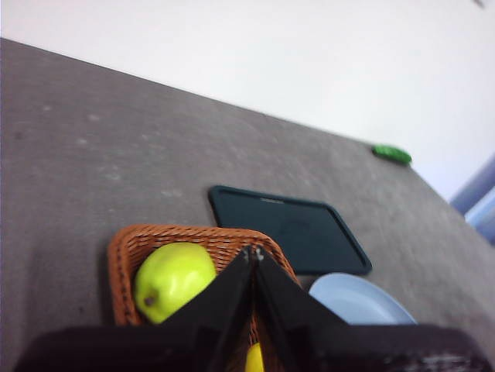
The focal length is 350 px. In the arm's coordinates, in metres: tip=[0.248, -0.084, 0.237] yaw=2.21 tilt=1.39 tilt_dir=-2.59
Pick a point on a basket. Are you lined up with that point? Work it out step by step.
Basket: at (124, 256)
Where the gripper would land, going straight down: below the picture
Gap right in the picture ~ -0.049 m
Gap up in the picture ~ 0.131 m
Picture right, in the arm's axes = (cos(yaw), sin(yaw)) = (cos(2.21), sin(2.21)) = (-0.597, 0.803)
Picture up, in the arm's axes = (-sin(yaw), cos(yaw)) = (-0.803, -0.597)
Move = gap right * picture right + gap up * picture up = -0.049 * (-0.597, 0.803) + 0.131 * (-0.803, -0.597) = (-0.076, -0.118) m
Target = tip + move = (0.248, -0.084) + (-0.076, -0.118) = (0.172, -0.202) m
Length of the move = sqrt((-0.076)**2 + (-0.118)**2) = 0.140 m
Lined up (within 0.02 m)? 0.140 >= 0.02, so no
